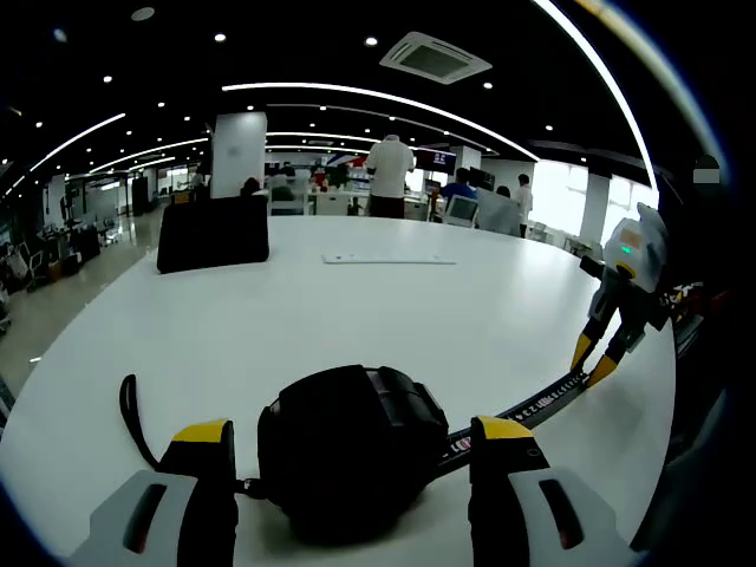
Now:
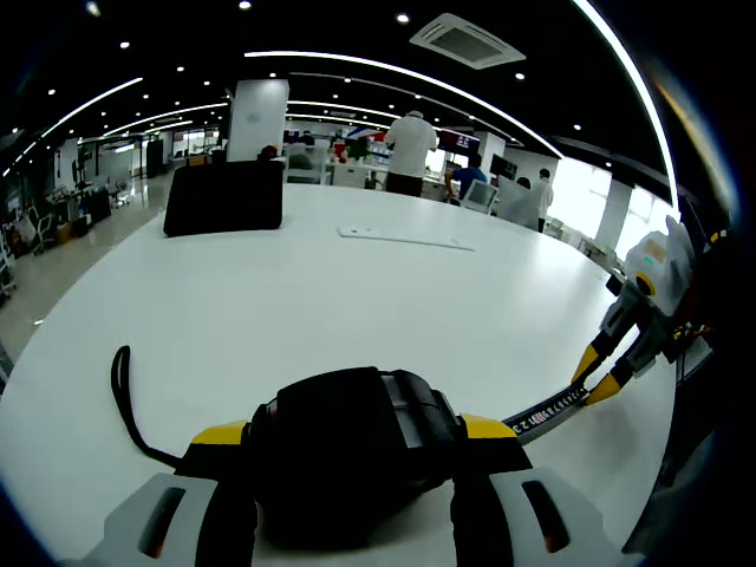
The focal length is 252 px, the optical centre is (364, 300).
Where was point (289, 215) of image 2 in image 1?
[276, 247]
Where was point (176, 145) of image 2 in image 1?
[160, 182]
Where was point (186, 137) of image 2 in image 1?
[169, 174]
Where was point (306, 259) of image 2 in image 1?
[296, 287]
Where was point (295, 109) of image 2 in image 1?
[274, 140]
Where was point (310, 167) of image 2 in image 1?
[292, 198]
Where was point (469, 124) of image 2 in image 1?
[444, 140]
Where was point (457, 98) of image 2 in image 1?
[431, 116]
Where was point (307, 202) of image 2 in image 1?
[293, 233]
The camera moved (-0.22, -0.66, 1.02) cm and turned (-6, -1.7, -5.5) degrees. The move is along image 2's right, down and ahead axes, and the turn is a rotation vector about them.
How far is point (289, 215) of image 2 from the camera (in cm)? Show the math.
Match in image 1: (276, 247)
Lens distortion: small
Without the rotation = (276, 247) rotated by (6, 1.7, 5.5) degrees = (289, 211)
Shift in y = 211 - 215 = -4 px, too small to triangulate
Depth ≈ 49.8 cm
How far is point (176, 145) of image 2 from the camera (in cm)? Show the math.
Match in image 1: (160, 182)
Lens distortion: too large to triangulate
Depth ≈ 405.6 cm
